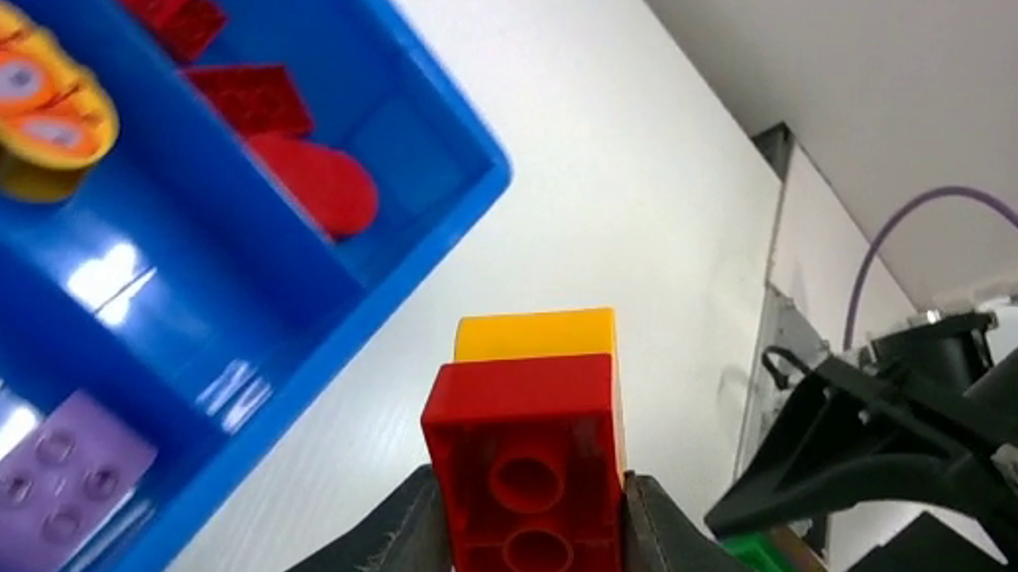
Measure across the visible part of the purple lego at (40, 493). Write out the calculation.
Real size ≈ 3.2 cm
Endpoints: (4, 457), (86, 539)
Size in pixels = √((86 − 4)² + (539 − 457)²) = 116 px
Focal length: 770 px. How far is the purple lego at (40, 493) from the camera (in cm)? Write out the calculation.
Depth = focal length × real size ÷ size in pixels = 770 × 3.2 ÷ 116 = 21.2 cm
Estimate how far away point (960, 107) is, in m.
0.688
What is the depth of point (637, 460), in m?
0.487
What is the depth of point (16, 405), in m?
0.256
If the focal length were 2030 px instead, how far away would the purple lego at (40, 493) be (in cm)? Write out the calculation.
Depth = focal length × real size ÷ size in pixels = 2030 × 3.2 ÷ 116 = 56.0 cm
